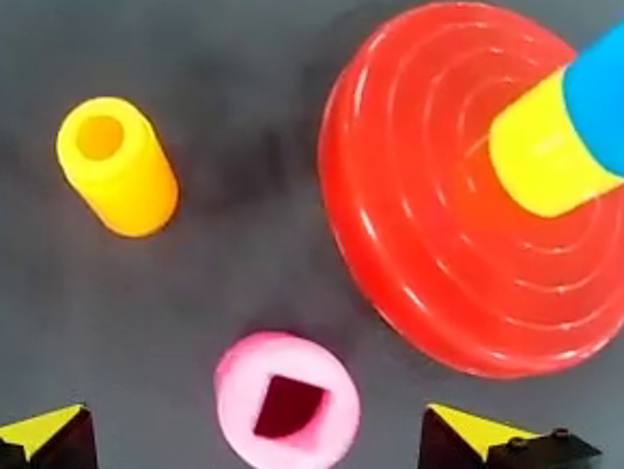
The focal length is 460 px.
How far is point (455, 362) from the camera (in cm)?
15.4
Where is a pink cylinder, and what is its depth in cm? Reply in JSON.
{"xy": [289, 401], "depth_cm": 10.5}
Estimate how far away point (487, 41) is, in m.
0.17
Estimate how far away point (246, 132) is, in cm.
17.4
